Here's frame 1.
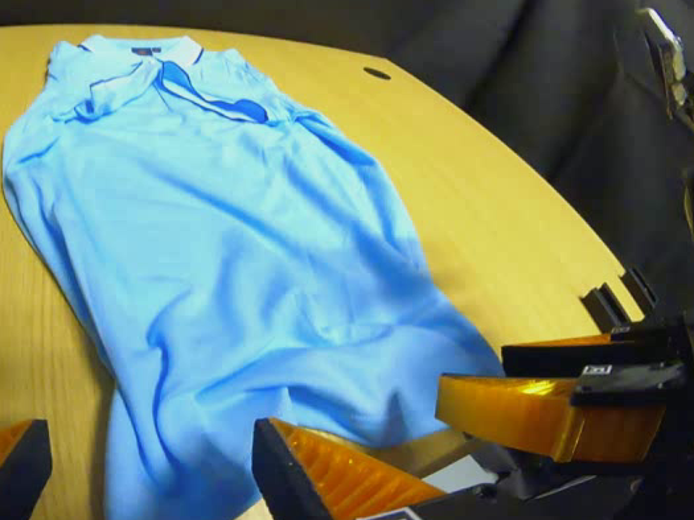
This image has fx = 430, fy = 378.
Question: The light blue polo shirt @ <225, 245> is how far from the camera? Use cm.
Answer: Approx. 23.8 centimetres.

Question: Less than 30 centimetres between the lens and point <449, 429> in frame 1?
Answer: Yes.

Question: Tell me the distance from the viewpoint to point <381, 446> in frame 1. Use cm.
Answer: Approx. 19.6 centimetres.

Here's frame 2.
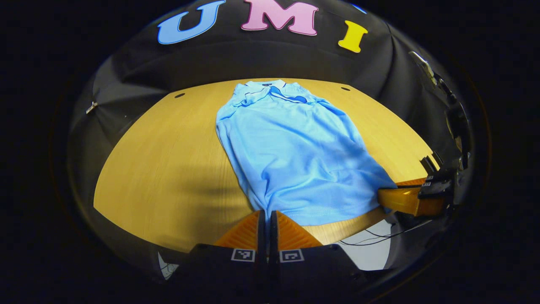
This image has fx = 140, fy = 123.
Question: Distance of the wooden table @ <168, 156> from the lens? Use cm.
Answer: Approx. 19.6 centimetres.

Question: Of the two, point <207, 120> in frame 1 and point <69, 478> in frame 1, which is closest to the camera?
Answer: Point <69, 478> in frame 1.

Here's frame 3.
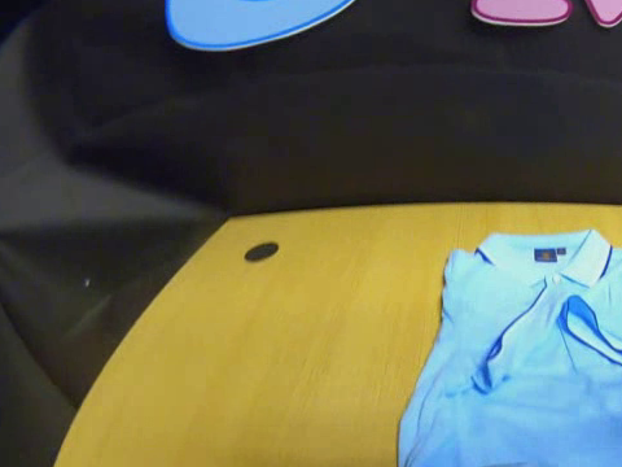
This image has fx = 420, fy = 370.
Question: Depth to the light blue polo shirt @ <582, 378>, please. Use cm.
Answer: Approx. 24.6 centimetres.

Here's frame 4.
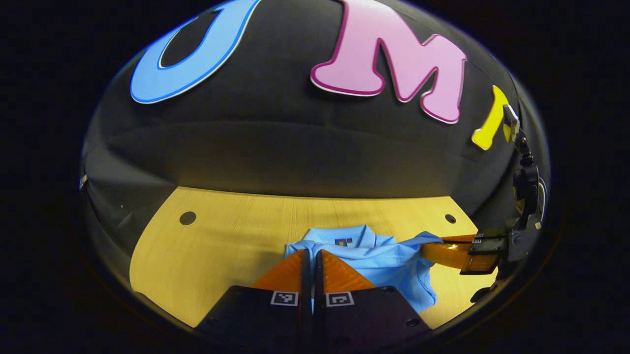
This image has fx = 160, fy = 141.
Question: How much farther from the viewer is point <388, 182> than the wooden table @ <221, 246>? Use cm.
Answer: Approx. 9.8 centimetres.

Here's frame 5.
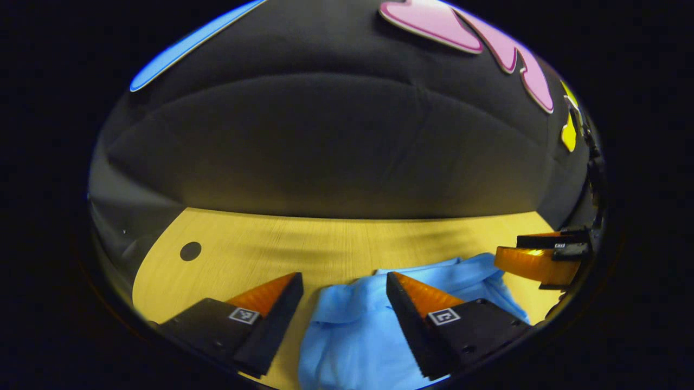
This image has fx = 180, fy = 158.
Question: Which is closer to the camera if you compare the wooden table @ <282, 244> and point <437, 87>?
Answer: Point <437, 87>.

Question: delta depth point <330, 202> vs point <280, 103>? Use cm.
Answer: Approx. 13.6 centimetres.

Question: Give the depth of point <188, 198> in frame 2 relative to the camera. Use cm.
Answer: Approx. 14.4 centimetres.

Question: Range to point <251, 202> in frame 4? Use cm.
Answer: Approx. 37.4 centimetres.

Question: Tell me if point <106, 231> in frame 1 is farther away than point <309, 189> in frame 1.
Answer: No.

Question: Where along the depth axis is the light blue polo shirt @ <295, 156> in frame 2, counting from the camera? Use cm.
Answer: Approx. 19.5 centimetres.

